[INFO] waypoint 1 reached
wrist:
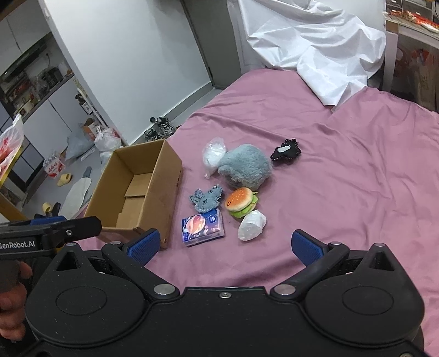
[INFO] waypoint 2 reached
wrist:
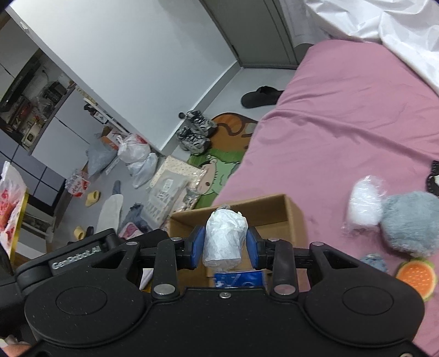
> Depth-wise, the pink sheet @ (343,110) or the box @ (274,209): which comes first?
It looks like the box is nearer.
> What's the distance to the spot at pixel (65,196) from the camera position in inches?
81 inches.
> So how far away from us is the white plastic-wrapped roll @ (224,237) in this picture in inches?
That's 5 inches.
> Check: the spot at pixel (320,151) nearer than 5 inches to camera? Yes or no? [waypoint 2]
No.
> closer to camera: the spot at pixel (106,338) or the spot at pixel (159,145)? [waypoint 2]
The spot at pixel (106,338) is the nearer one.
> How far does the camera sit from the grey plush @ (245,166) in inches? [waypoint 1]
Close to 13 inches.
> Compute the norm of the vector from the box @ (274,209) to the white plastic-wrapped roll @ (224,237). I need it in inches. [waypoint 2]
About 4 inches.
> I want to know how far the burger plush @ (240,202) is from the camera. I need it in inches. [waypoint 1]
Depth: 12 inches.
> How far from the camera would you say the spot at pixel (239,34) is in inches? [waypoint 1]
The camera is 29 inches from the spot at pixel (239,34).
